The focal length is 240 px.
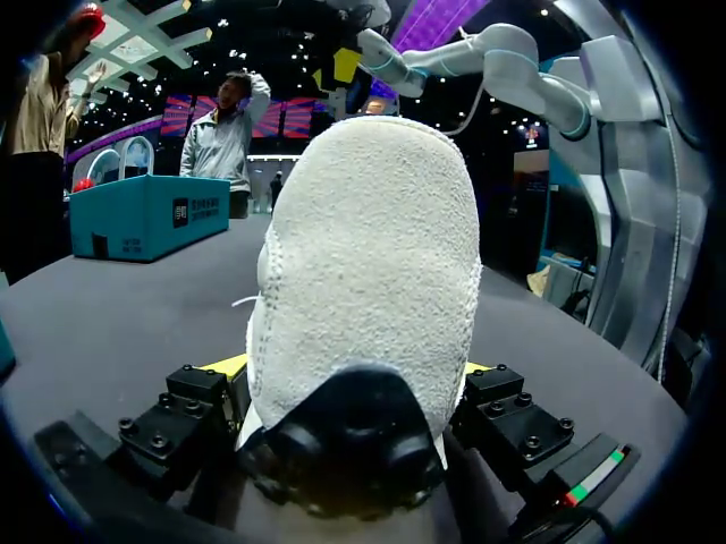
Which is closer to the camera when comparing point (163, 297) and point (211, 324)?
point (211, 324)

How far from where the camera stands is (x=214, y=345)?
0.147 meters

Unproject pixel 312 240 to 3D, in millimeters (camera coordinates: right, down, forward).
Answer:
(-10, -8, 58)

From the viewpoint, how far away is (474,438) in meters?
0.058

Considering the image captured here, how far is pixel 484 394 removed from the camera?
6.2 centimetres

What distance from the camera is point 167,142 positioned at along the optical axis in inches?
141.58

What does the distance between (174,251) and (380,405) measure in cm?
47.0

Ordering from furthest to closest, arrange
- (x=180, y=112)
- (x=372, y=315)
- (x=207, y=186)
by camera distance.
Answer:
(x=180, y=112), (x=207, y=186), (x=372, y=315)

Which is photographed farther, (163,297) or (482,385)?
(163,297)

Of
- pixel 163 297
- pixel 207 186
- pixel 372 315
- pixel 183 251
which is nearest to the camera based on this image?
pixel 372 315

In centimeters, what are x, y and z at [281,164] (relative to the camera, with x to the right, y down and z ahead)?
(-175.9, -256.8, 520.7)

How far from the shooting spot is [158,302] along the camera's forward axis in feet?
0.606

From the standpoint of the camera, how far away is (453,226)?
0.200 feet

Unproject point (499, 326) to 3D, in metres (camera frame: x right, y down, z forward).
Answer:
(0.150, 0.058, 0.211)

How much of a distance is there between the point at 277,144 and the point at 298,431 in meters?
5.997

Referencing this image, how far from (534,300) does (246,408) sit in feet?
1.249

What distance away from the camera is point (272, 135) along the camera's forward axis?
188.35 inches

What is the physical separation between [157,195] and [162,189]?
18 mm

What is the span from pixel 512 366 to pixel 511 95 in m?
0.486

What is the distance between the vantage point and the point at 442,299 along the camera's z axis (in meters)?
0.058

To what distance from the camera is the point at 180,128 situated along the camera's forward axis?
369.4 cm

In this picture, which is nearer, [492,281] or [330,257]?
[330,257]

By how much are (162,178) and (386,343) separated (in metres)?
0.433
